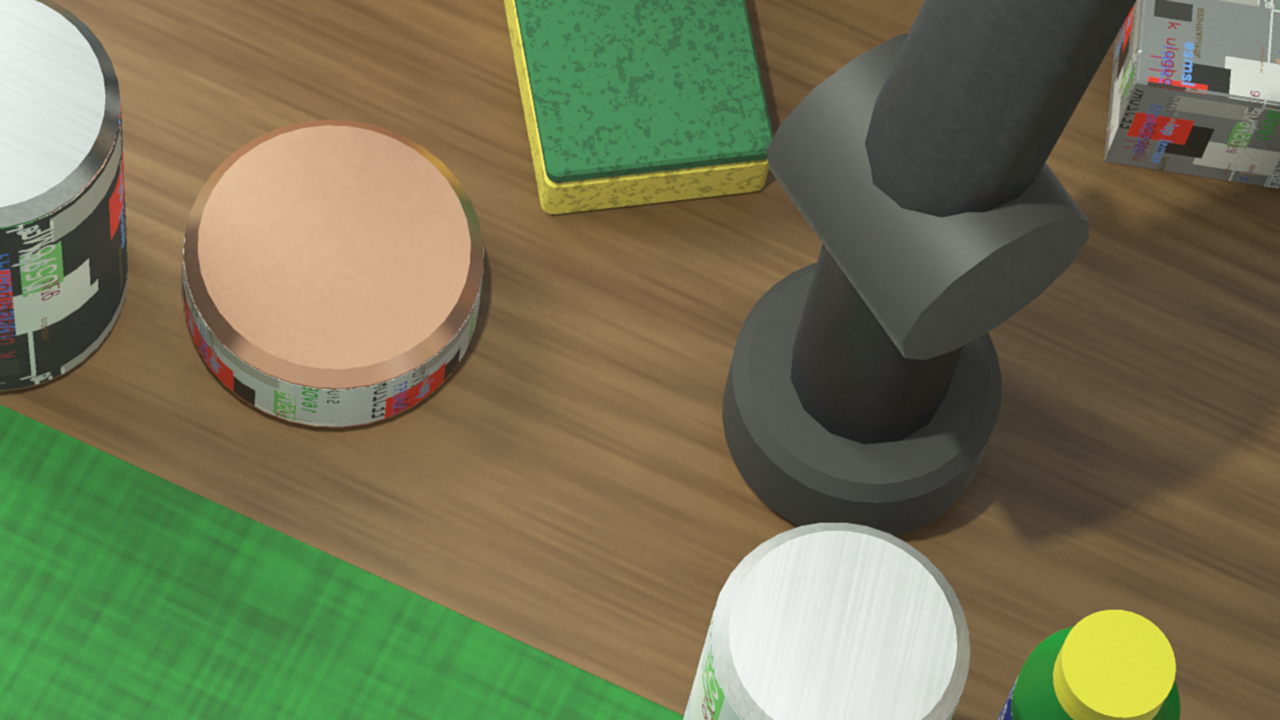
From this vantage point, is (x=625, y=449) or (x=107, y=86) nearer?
(x=107, y=86)

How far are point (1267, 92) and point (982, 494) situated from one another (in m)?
0.143

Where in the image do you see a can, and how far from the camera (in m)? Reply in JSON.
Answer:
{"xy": [332, 273], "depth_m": 1.212}

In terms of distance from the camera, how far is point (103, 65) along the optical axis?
1150 millimetres

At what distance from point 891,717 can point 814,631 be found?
2.9 cm

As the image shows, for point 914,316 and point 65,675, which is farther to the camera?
point 65,675

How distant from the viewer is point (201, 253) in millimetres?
1210

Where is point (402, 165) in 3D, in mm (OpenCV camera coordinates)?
(-68, -56, 1228)

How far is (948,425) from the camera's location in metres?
1.209

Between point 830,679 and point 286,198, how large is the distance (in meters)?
0.240

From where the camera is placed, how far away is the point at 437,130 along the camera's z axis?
4.178ft

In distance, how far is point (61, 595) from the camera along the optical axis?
1201 millimetres

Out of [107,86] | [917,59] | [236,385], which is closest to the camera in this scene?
[917,59]

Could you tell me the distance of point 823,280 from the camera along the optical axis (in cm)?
115.0

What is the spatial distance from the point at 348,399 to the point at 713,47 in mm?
156

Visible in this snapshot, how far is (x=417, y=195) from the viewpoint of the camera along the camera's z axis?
4.017 feet

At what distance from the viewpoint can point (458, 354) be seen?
4.036 ft

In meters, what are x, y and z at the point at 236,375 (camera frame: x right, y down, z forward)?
(-0.114, 0.004, 1.215)
